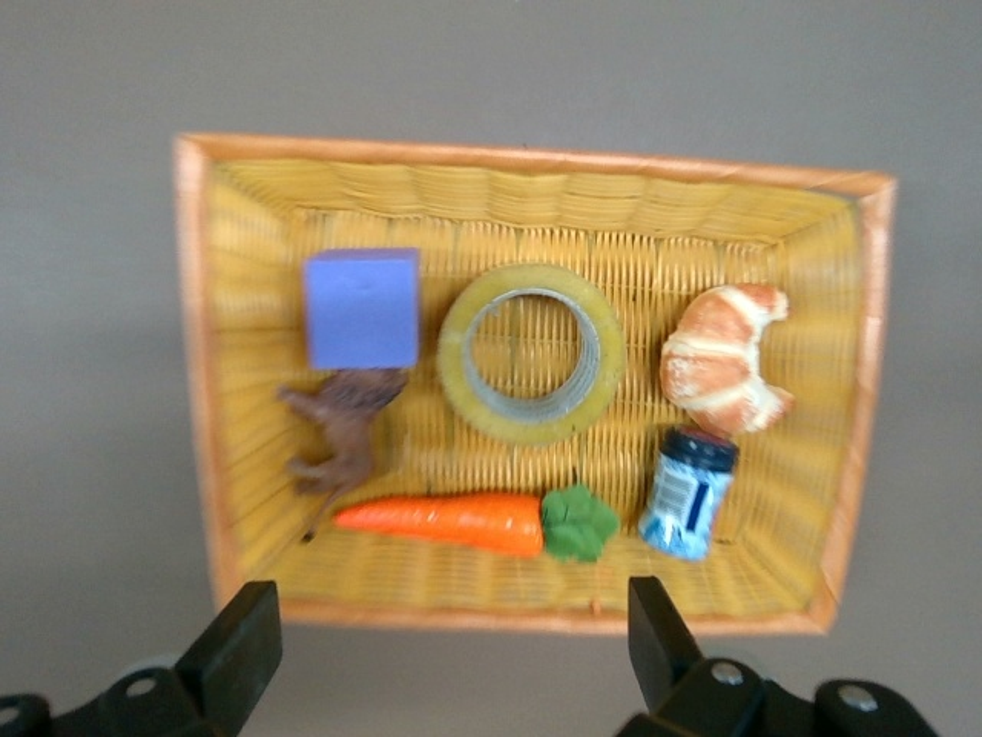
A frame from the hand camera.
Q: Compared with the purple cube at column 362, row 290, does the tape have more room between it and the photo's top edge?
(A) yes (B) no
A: (A)
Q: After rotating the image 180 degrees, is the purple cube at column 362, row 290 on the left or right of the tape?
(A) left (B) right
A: (B)
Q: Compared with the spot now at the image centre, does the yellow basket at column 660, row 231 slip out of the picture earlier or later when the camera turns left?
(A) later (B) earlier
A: (B)
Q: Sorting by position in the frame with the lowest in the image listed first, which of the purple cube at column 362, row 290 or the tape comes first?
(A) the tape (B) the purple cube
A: (A)
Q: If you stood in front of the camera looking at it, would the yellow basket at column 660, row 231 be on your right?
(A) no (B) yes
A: (A)
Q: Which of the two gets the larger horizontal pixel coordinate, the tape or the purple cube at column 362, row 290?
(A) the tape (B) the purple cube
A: (A)
